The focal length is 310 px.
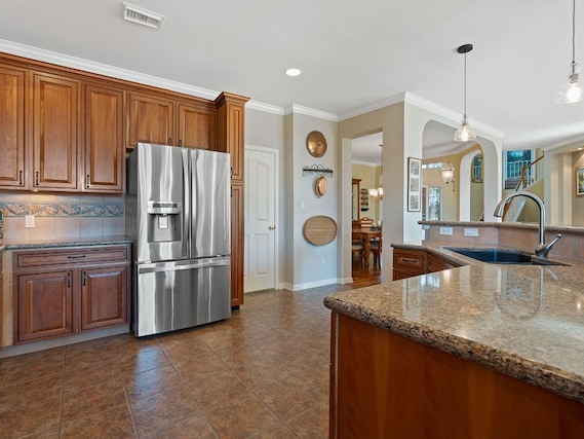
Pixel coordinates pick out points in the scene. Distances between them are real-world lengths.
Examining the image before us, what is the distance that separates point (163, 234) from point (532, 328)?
277cm

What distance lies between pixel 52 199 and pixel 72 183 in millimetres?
359

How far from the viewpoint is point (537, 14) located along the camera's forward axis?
2.38 meters

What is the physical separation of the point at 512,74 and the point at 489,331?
3.84 m

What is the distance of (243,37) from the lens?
267 cm

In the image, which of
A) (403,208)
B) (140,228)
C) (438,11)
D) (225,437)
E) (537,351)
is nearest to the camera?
(537,351)

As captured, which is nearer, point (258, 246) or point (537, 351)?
point (537, 351)

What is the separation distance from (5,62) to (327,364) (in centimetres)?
357

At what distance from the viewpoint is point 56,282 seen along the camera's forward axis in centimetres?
255

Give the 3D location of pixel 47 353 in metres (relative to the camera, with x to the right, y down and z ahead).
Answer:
(-1.99, 1.08, 2.52)

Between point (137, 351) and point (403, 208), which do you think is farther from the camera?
point (403, 208)

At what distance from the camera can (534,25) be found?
8.24ft

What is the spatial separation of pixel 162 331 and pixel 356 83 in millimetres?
3312

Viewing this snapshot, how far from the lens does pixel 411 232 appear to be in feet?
13.3

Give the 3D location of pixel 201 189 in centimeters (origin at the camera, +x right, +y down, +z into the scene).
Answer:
(-88, -29, 305)

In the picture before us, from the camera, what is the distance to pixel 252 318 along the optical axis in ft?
11.1

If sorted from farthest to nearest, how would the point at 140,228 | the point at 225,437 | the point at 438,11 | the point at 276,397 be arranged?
the point at 140,228 > the point at 438,11 > the point at 276,397 > the point at 225,437

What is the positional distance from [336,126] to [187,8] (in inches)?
119

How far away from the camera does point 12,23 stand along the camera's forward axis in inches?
95.7

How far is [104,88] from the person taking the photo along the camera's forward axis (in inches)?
117

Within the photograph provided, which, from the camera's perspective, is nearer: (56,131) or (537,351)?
(537,351)

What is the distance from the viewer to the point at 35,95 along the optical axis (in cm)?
268

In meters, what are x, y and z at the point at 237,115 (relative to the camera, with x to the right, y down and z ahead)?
(-0.61, -1.16, 3.52)
